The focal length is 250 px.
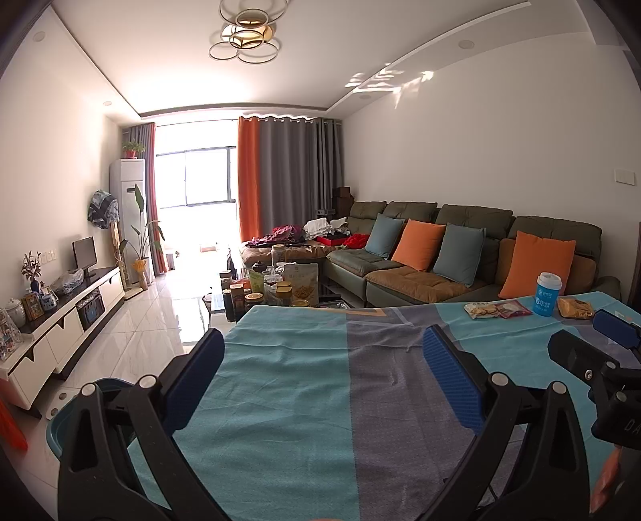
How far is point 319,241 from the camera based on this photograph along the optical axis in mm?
2972

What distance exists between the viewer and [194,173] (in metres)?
3.503

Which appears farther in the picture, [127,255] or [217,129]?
[217,129]

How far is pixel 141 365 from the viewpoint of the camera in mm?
1195

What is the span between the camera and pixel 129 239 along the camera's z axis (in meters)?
2.488

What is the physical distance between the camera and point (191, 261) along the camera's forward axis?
372.2 cm

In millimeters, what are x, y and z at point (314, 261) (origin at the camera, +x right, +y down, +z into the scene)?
(-100, 34, 2551)

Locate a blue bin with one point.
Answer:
[60, 425]

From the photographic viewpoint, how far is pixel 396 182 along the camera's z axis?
9.181 feet

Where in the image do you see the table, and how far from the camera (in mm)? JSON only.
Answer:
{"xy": [289, 401], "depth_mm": 221}

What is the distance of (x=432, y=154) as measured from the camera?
7.124ft

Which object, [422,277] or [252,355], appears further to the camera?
[422,277]

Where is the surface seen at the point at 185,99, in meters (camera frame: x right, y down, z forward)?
(-1.844, -2.108, 2.394)

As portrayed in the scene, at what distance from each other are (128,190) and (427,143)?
145.86 inches

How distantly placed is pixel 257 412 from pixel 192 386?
168 mm

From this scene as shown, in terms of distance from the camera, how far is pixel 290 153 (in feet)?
11.966

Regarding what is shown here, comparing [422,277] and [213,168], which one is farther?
[213,168]

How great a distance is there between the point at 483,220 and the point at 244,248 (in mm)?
2426

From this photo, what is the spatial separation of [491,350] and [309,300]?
0.965 m
